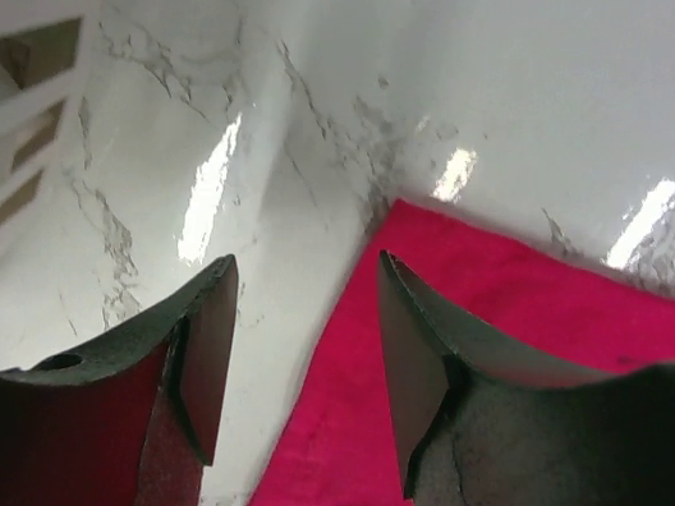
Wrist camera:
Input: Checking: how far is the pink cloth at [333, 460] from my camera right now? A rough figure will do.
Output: About 21 centimeters
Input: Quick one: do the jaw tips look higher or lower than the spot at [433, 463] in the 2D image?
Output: Higher
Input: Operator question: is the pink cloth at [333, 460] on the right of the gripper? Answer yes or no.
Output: Yes
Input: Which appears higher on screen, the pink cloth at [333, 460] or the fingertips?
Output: The fingertips
